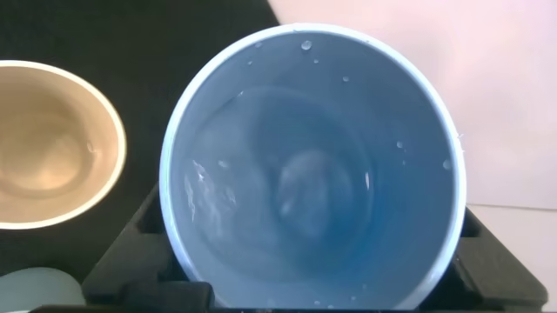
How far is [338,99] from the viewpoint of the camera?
106 mm

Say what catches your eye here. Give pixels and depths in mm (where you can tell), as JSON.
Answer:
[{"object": "blue cup", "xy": [313, 165]}, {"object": "cream cup", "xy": [43, 156], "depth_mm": 211}]

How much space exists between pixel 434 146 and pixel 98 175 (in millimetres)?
195

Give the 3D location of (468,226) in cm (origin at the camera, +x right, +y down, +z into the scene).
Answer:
(5.7, 2.0, 8.3)

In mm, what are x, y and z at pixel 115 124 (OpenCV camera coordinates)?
(-87, -19, 151)

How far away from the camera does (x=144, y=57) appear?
0.266 m

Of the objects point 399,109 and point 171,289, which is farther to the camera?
point 399,109

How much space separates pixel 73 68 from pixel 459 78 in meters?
0.381

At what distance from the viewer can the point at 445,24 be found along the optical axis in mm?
301

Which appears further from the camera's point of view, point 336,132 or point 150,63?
point 150,63

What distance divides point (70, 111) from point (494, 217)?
453mm

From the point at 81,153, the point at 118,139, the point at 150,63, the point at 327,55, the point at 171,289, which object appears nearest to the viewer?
the point at 171,289

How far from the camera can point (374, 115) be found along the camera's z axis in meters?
0.101

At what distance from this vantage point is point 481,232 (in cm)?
8.1

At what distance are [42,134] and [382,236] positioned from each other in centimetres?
24.5

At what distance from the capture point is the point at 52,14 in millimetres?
226

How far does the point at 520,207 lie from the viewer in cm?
32.4

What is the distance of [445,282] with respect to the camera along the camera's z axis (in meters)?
0.075
